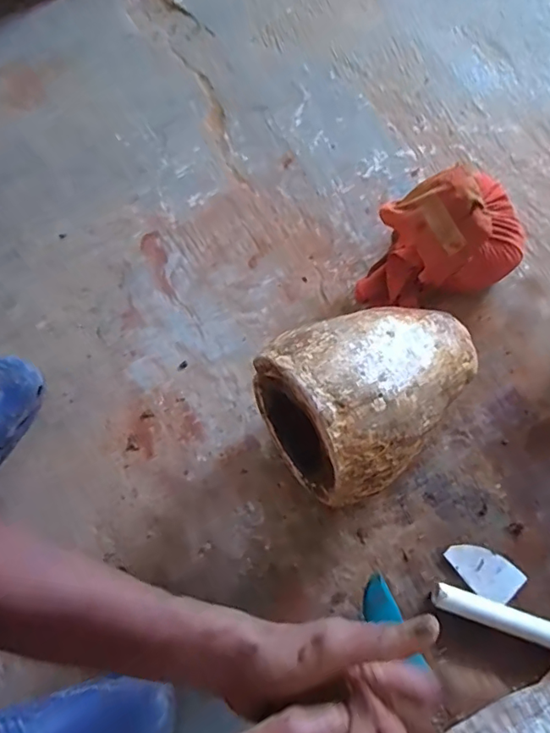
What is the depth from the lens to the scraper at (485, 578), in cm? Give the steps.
Edge pixels: (450, 546), (513, 598)
Actual span across the line of sight ≈ 9.3 cm
Span in the image = √((513 - 450)² + (598 - 546)²) = 82 px
Focal length ≈ 510 px
Distance = focal length × actual span / span in the image = 510 × 9.3 / 82 = 57.8 cm
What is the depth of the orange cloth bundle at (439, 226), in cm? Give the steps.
Edge pixels: (374, 264), (520, 263)
Actual span across the line of sight ≈ 18.7 cm
Span in the image = √((520 - 374)² + (264 - 263)²) = 146 px
Distance = focal length × actual span / span in the image = 510 × 18.7 / 146 = 65.3 cm
